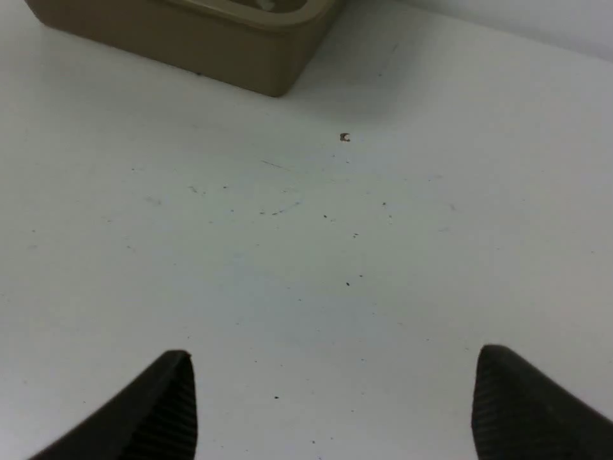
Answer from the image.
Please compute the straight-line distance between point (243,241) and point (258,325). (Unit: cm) Around 6.6 cm.
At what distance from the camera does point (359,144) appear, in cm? Around 46.1 cm.
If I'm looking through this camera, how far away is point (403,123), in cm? Around 47.8 cm.
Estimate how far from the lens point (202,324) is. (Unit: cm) Around 35.8 cm.
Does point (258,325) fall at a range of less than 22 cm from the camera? No.
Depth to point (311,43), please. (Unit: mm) Around 492 mm.
